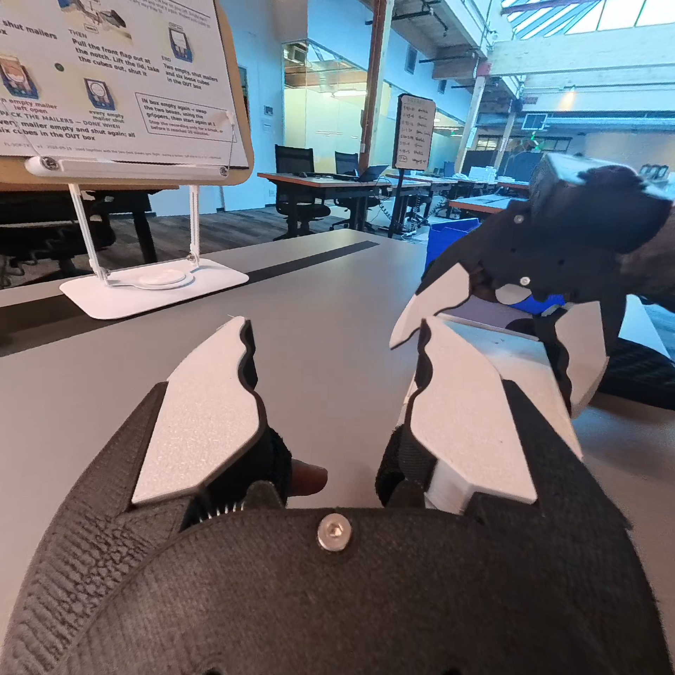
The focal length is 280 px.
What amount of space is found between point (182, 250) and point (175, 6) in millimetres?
2929

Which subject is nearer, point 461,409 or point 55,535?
point 55,535

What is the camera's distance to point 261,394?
10.20 inches

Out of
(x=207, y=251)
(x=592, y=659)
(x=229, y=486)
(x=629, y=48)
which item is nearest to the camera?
(x=592, y=659)

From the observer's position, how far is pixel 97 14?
0.980 feet

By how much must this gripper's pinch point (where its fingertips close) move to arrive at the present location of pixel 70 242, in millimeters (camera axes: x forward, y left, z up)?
(1133, 1205, 419)

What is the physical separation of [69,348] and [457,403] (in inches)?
14.80

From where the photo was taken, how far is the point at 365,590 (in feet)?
0.141

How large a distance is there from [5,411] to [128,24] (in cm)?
42.2

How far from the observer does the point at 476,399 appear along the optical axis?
3.18 inches

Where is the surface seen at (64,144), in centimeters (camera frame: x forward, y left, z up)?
(29.4, 28.3, 20.0)

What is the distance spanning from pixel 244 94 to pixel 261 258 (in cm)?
548.7

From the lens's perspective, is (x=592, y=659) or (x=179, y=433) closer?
(x=592, y=659)

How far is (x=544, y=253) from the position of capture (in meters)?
0.193

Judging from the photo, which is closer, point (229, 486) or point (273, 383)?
point (229, 486)

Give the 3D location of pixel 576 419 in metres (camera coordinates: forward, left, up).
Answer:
(0.264, -0.223, -0.077)

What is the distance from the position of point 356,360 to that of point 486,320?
24.0 centimetres

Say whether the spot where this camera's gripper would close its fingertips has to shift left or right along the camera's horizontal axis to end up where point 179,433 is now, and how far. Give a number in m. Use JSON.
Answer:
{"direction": "left", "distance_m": 0.039}

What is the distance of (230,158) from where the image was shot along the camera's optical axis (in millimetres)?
425

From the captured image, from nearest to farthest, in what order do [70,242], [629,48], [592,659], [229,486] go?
[592,659], [229,486], [70,242], [629,48]

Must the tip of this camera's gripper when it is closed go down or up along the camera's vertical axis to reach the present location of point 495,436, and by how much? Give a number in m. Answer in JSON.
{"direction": "down", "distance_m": 0.034}

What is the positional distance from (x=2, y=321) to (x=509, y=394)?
0.498 metres

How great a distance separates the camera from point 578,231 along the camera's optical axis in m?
0.121

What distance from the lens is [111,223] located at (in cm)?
359.0

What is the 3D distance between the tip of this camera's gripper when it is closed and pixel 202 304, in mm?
322

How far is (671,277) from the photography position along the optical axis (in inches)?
8.85

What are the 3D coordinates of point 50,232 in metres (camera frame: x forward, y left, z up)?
(1.229, 1.248, 0.454)
